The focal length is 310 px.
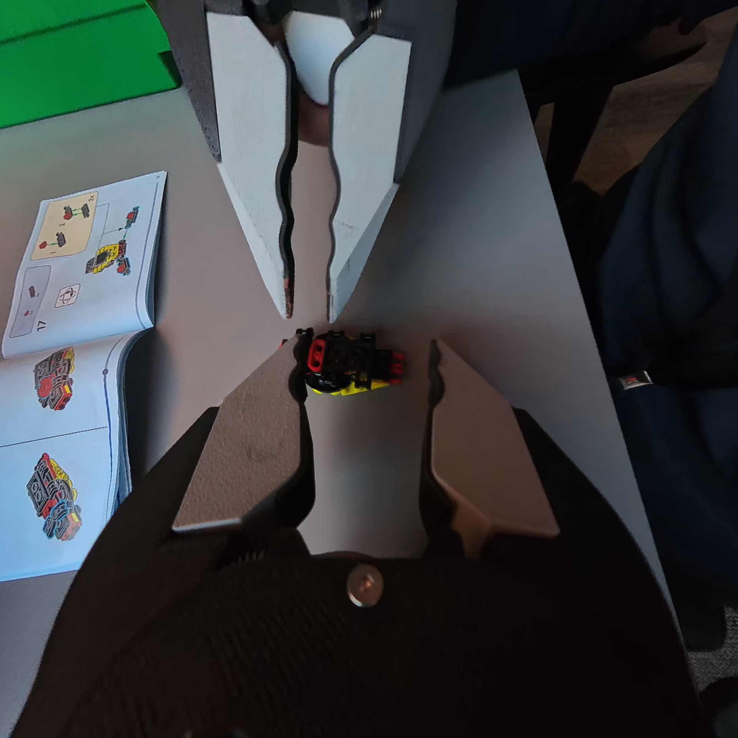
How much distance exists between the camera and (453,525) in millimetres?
69

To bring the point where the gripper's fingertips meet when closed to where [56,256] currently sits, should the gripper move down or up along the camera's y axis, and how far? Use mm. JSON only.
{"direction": "up", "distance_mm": 65}

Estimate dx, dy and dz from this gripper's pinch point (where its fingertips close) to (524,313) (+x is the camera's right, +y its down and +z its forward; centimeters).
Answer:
(8.3, -1.5, 1.4)

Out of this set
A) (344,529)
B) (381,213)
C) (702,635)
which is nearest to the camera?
(381,213)

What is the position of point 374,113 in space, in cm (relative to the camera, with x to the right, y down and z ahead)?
(0.2, -9.0, 10.9)

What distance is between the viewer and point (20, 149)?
268mm

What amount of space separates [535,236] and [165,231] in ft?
0.798

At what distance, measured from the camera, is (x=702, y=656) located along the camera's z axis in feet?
2.162

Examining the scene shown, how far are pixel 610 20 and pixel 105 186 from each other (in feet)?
1.252

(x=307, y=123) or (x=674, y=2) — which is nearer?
(x=307, y=123)

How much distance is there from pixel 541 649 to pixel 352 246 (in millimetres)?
126

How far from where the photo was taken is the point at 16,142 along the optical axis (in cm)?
27.2

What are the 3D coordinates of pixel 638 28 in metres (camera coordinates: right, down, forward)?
(0.196, -0.248, 0.225)

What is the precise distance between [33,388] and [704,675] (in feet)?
3.926

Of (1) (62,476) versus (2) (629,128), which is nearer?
(1) (62,476)

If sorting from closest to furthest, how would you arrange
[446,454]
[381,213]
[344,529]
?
[446,454] → [381,213] → [344,529]

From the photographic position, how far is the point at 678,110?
3.514 feet

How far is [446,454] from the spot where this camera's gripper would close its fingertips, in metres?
0.086

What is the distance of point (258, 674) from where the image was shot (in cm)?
4.1

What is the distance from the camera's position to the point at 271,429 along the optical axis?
0.276 feet

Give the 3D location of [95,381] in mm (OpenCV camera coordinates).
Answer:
(-143, 7, 162)

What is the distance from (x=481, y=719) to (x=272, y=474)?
0.174ft

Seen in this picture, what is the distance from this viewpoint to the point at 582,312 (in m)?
0.162

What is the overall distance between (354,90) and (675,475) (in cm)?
24.3

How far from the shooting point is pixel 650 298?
0.173 meters

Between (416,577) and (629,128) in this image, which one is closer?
(416,577)

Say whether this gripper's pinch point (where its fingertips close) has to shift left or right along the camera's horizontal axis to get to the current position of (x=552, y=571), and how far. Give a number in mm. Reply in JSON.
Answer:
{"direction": "right", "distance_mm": 33}
